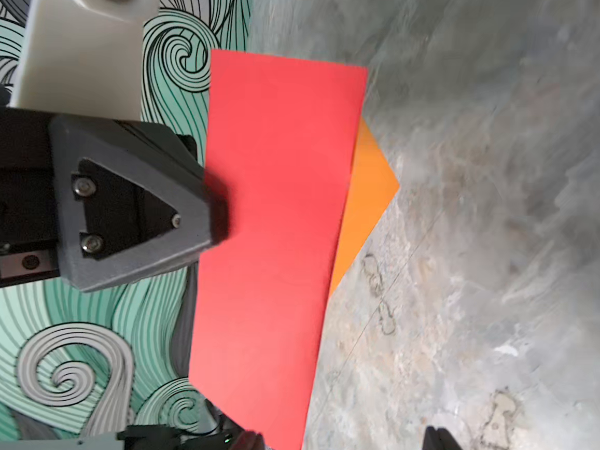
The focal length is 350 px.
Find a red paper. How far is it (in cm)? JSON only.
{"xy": [284, 104], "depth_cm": 10.0}
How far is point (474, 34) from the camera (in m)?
0.170
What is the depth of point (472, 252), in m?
0.164
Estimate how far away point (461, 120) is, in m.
0.174
